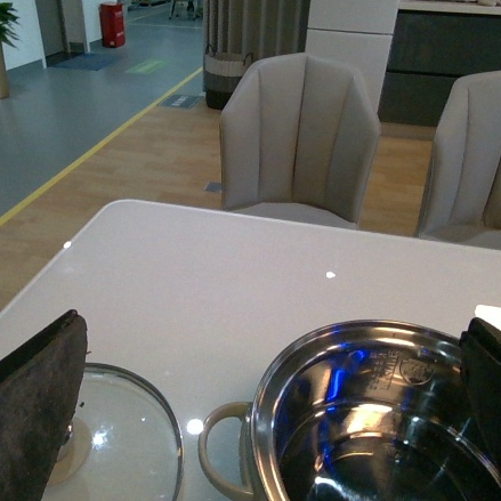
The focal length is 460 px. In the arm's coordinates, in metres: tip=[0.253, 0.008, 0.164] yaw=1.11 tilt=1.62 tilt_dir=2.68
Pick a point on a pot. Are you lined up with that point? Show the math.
Pot: pixel (260, 433)
Where the gripper would land if it went straight down: below the image
Offset right in the image ≈ 0.019 m
Offset up in the image ≈ 0.137 m
Image right, in the arm's axes = (cos(yaw), sin(yaw)) = (cos(1.11), sin(1.11)) = (0.445, 0.896)
Image up, in the arm's axes = (-sin(yaw), cos(yaw)) = (-0.896, 0.445)
Move = offset right × image right + offset up × image up = 0.019 × (0.445, 0.896) + 0.137 × (-0.896, 0.445) = (-0.114, 0.078) m
Target = tip + move = (0.253, 0.008) + (-0.114, 0.078) = (0.139, 0.086) m
Distance to move = √((-0.114)² + 0.078²) = 0.138 m
Lined up (within 0.02 m)? 0.138 ≥ 0.02, so no
